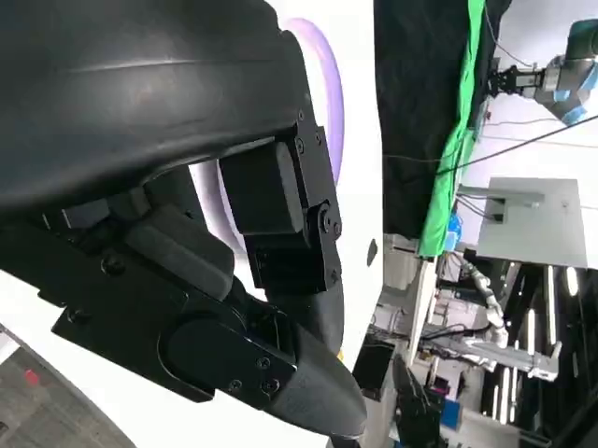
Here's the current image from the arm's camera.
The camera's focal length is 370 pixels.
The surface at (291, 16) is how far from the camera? approx. 0.307 m
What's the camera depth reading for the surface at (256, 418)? approx. 0.403 m
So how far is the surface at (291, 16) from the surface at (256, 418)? approx. 0.404 m
